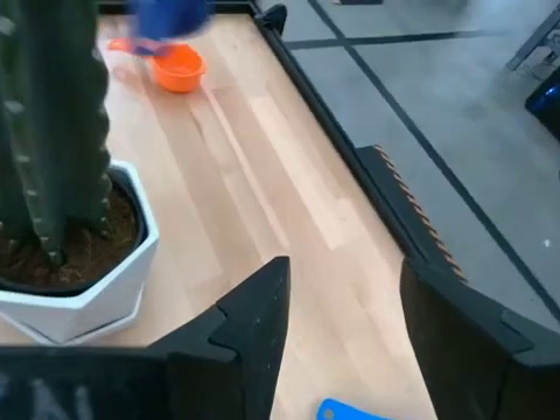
- Compute the depth of the spot at pixel (173, 117) in camera coordinates.
- About 1.8 feet from the camera.
- Determine whether the spot at pixel (494, 96) or the spot at pixel (366, 341) is closer to the camera.
- The spot at pixel (366, 341) sits closer.
- Who's closer to the camera, the spot at pixel (467, 191) or the spot at pixel (231, 70)?
- The spot at pixel (231, 70) is nearer.
- Camera-to-spot at pixel (365, 132) range?
- It's 6.4 feet away.
- Range to the spot at pixel (428, 110)?
- Estimated at 7.3 feet.
